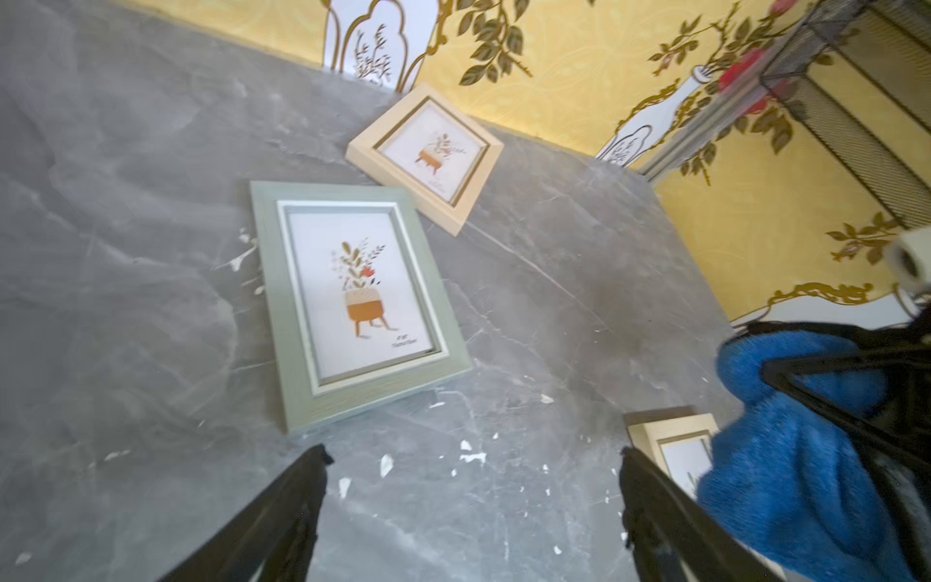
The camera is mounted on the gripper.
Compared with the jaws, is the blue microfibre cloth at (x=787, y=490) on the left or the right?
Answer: The blue microfibre cloth at (x=787, y=490)? right.
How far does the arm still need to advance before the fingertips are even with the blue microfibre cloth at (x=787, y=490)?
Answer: About 0.049 m along the axis.
